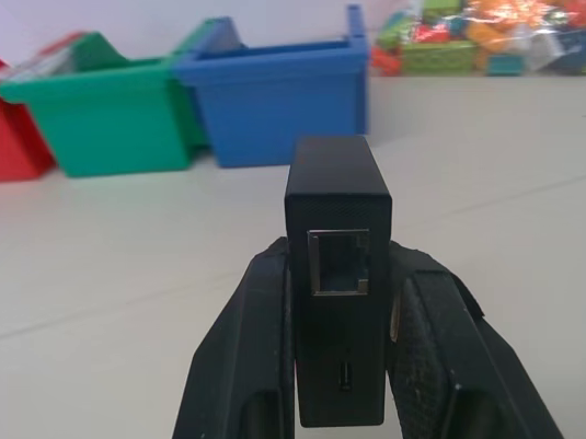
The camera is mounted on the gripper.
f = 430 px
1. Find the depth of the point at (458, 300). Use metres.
0.069 m
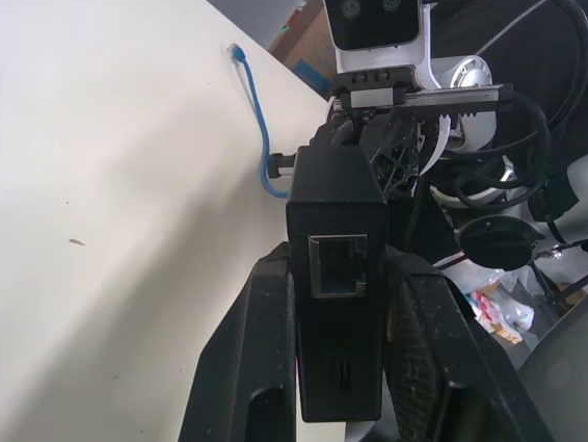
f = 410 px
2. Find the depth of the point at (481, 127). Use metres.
0.356 m
